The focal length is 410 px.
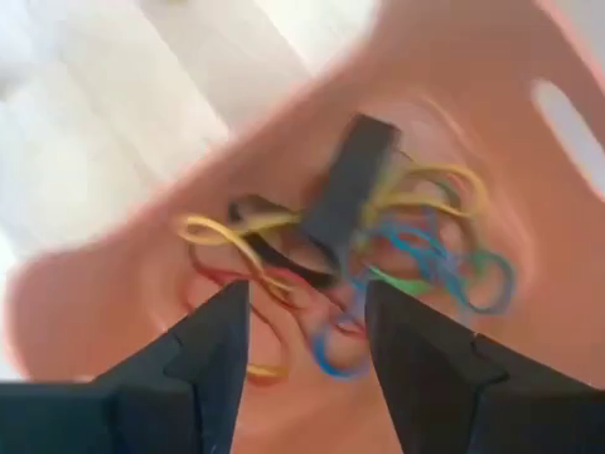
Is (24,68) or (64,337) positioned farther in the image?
(24,68)

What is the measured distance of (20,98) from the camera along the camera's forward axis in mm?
208

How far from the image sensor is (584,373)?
150 millimetres

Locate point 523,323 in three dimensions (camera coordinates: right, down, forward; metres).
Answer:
(0.094, 0.041, 0.183)

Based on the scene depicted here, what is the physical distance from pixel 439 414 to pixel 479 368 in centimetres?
1.1

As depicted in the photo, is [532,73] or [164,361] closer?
[164,361]

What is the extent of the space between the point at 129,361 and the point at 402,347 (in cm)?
4.9

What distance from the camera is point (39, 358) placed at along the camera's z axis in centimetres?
14.4

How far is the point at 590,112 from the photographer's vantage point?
0.122 m

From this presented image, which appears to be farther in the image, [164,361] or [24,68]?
[24,68]

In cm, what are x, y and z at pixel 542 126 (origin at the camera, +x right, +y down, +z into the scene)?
(8.0, -3.4, 14.3)

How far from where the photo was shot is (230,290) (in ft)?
0.289

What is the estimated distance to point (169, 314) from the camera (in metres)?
0.214

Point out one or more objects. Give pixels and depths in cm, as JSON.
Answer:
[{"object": "small dark block", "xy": [351, 189], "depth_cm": 17.1}]

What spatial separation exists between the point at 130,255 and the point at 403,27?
0.167 meters

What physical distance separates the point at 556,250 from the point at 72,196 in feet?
0.763

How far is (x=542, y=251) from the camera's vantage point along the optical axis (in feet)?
0.602

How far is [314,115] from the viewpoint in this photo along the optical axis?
19.0cm
